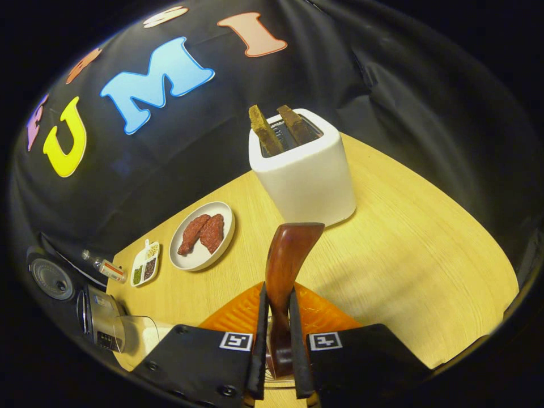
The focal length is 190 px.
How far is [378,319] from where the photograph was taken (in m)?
0.14

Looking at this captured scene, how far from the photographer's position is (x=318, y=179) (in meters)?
0.20

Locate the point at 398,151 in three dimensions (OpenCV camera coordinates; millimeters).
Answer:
(483, -234, 554)

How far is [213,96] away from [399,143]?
0.67 m

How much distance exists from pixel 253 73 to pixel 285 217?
0.52 meters

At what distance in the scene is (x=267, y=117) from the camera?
530 mm

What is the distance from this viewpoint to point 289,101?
0.52m

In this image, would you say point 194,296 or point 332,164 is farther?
point 194,296

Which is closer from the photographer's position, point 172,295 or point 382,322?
point 382,322

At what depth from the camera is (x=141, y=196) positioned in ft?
1.84

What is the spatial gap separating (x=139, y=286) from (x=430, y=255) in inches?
27.30

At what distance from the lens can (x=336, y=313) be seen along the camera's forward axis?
85 mm

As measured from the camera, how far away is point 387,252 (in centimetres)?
20.3

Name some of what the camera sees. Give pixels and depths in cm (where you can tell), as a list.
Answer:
- wire chopstick holder (270, 374)
- toaster (305, 170): 19.3 cm
- wooden spoon (283, 267): 10.1 cm

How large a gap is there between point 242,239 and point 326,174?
224 mm

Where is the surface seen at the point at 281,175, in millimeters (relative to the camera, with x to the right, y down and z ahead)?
(10, -35, 197)

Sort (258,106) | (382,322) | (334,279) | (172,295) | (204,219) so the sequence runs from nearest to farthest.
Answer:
1. (382,322)
2. (334,279)
3. (172,295)
4. (204,219)
5. (258,106)

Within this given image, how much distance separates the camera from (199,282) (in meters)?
0.31
